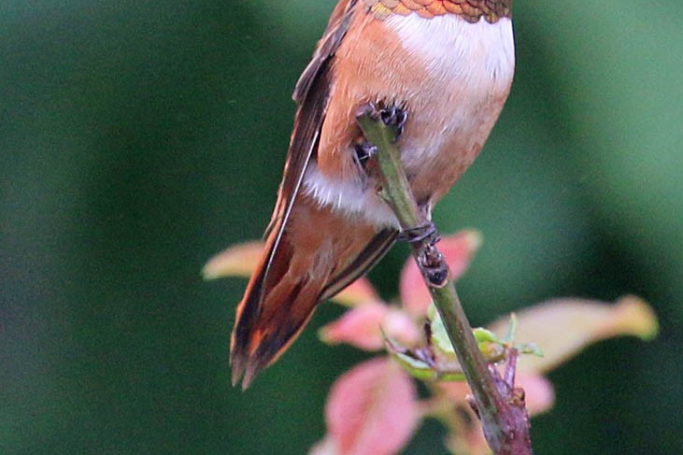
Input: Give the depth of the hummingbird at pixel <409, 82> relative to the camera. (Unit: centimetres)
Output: Around 22.2 centimetres.
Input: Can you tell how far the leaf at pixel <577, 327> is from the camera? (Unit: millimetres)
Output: Close to 220 millimetres.
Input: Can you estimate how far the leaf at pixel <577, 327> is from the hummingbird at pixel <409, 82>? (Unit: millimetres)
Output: Roughly 39 millimetres in a straight line.
